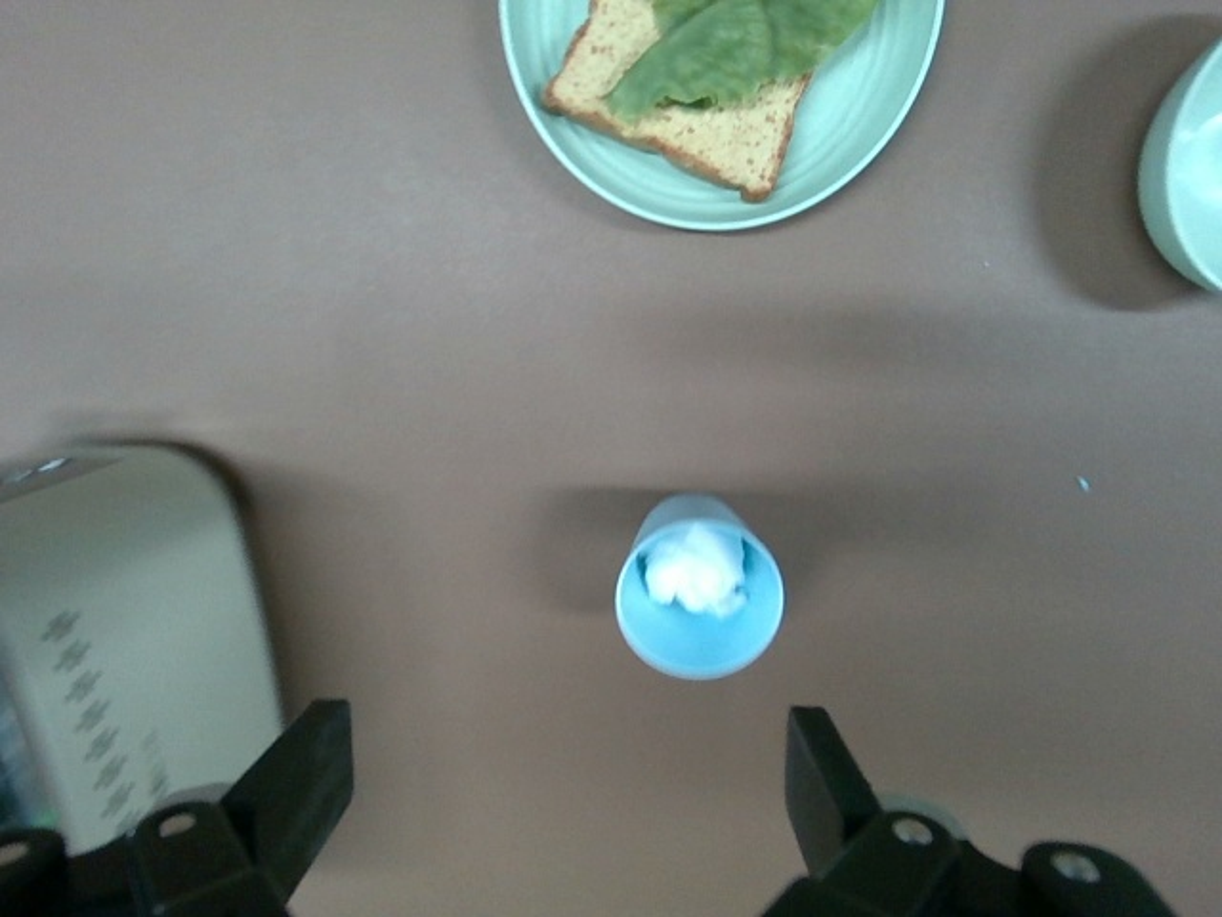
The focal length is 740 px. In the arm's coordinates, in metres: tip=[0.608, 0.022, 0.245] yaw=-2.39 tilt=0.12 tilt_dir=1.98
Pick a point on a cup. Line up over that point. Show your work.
Cup: pixel (684, 644)
Spot straight below the gripper: (617, 486)
Offset right in the picture ≈ 0.034 m
Offset up in the picture ≈ -0.070 m
Picture right, in the arm's axes = (cos(yaw), sin(yaw)) = (cos(-2.39), sin(-2.39)) = (-0.731, -0.683)
Picture up, in the arm's axes = (-sin(yaw), cos(yaw)) = (0.683, -0.731)
Move = offset right · picture right + offset up · picture up = 0.034 · (-0.731, -0.683) + (-0.070) · (0.683, -0.731) = (-0.073, 0.028) m
Target = tip + move = (0.608, 0.022) + (-0.073, 0.028) = (0.535, 0.050) m
Distance to move = √((-0.073)² + 0.028²) = 0.078 m
Lined up to begin with (within 0.02 m)? 0.078 ≥ 0.02, so no
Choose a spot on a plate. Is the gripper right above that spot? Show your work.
Plate: pixel (854, 106)
Spot straight below the gripper: (617, 486)
Offset right in the picture ≈ 0.117 m
Offset up in the picture ≈ 0.189 m
Picture right, in the arm's axes = (cos(yaw), sin(yaw)) = (cos(-2.39), sin(-2.39)) = (-0.731, -0.683)
Picture up, in the arm's axes = (-sin(yaw), cos(yaw)) = (0.683, -0.731)
Move = offset right · picture right + offset up · picture up = 0.117 · (-0.731, -0.683) + 0.189 · (0.683, -0.731) = (0.044, -0.218) m
Target = tip + move = (0.608, 0.022) + (0.044, -0.218) = (0.652, -0.196) m
Distance to move = √(0.044² + (-0.218)²) = 0.222 m
Lined up (within 0.02 m)? 0.222 ≥ 0.02, so no
